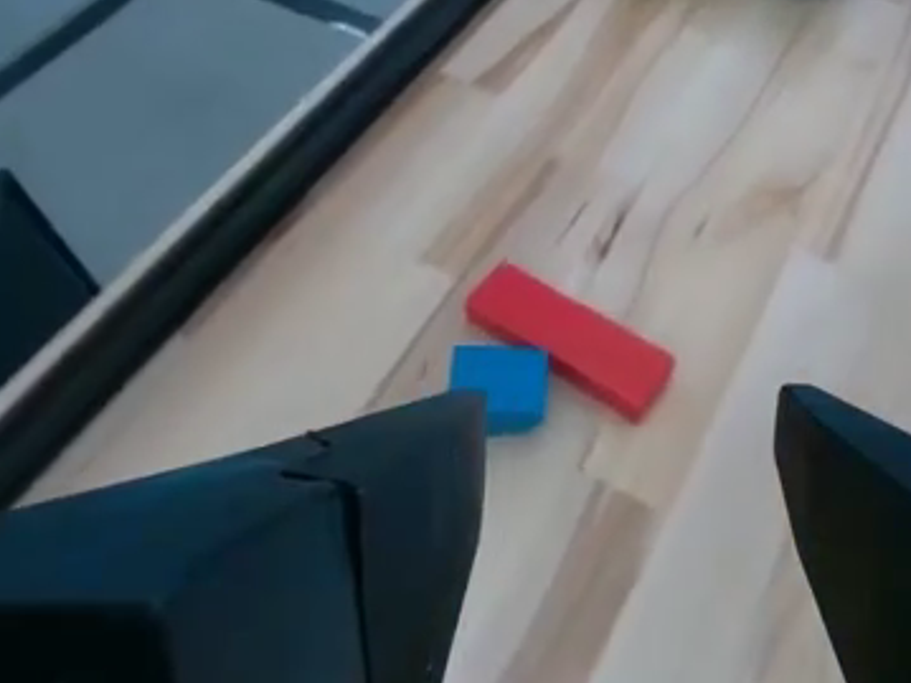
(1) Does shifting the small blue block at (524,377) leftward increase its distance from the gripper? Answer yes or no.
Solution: yes
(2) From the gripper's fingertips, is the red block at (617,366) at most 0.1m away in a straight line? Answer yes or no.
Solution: no
